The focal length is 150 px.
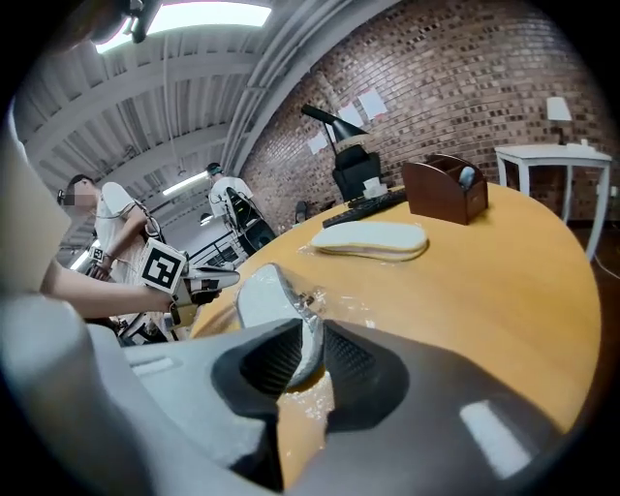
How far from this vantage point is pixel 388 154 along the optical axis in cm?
130.5

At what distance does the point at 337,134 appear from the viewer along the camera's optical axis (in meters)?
0.528

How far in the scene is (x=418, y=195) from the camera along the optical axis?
0.268 m

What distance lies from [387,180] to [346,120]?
0.862 meters

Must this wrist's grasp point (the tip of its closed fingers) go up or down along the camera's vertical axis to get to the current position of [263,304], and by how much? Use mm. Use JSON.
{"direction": "down", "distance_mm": 36}

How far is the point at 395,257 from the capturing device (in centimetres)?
20.6

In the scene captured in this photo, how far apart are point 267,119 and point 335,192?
6.017ft

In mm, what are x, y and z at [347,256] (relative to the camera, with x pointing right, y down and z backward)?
(73, 18, -293)

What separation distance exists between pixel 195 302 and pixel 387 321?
326 mm

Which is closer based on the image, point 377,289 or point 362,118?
point 377,289

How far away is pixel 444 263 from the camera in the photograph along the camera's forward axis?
15.5 centimetres

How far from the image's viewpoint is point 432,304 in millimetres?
122

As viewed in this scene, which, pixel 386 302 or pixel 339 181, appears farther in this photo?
pixel 339 181

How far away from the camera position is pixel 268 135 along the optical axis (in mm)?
2259

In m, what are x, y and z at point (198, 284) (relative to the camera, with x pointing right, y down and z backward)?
(-0.215, 0.070, -0.231)

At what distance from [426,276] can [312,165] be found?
2338 millimetres

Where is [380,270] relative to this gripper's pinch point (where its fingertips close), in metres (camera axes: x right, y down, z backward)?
(0.112, -0.017, -0.103)

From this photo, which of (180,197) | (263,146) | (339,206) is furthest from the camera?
(180,197)

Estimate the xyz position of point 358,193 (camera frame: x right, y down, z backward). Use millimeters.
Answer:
(484, -554, -1405)

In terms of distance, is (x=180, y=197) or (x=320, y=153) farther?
(x=180, y=197)

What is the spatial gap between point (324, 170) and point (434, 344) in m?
2.277

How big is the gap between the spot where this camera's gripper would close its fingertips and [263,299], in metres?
0.140

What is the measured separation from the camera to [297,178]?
2457 millimetres

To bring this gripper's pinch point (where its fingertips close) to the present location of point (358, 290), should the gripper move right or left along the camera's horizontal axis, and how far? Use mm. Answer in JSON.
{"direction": "right", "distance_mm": 74}

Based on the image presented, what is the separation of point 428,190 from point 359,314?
0.895ft

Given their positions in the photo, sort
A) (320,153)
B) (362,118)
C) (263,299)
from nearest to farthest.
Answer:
(263,299) < (362,118) < (320,153)

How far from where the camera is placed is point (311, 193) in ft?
8.039
